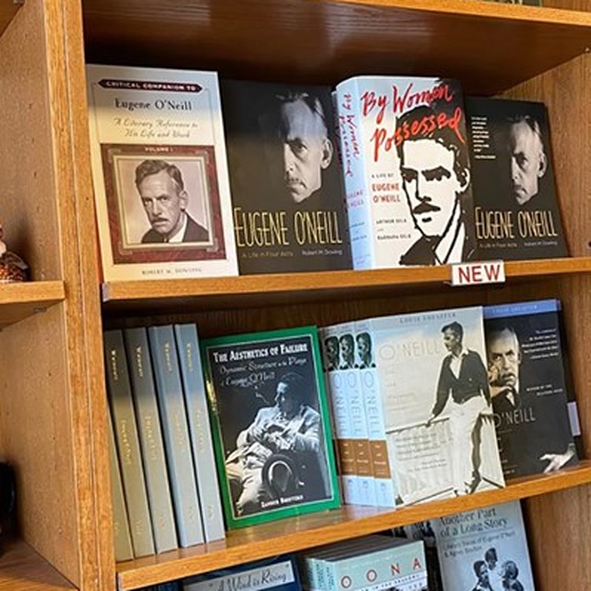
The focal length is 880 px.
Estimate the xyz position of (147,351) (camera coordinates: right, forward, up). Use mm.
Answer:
(-185, 1103, -71)

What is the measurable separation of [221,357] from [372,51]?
50 centimetres

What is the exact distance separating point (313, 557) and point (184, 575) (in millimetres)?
321

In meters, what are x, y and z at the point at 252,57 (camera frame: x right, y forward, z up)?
(-0.06, 1.29, 0.34)

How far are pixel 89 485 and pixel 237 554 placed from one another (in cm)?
21

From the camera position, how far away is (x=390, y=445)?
1.22 m

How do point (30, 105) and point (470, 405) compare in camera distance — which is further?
point (470, 405)

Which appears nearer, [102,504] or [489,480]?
[102,504]

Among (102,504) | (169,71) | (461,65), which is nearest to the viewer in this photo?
(102,504)

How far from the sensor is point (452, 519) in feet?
4.80

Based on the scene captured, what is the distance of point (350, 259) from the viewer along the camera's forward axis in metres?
1.28

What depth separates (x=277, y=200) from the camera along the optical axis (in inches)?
48.7

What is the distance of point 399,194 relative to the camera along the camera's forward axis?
1.28 metres

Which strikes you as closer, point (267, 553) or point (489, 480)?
point (267, 553)

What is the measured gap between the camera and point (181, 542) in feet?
3.56

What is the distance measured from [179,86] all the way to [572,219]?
723 millimetres

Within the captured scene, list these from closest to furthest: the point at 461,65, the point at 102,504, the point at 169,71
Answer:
the point at 102,504 → the point at 169,71 → the point at 461,65

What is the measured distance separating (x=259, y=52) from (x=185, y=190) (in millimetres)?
270

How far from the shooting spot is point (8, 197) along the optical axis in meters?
1.14

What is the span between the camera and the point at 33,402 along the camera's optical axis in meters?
1.09

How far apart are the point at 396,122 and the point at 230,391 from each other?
453 mm

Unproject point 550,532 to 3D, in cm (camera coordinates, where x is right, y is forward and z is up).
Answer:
(44, 151, -41)

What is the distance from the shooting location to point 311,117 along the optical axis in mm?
1278
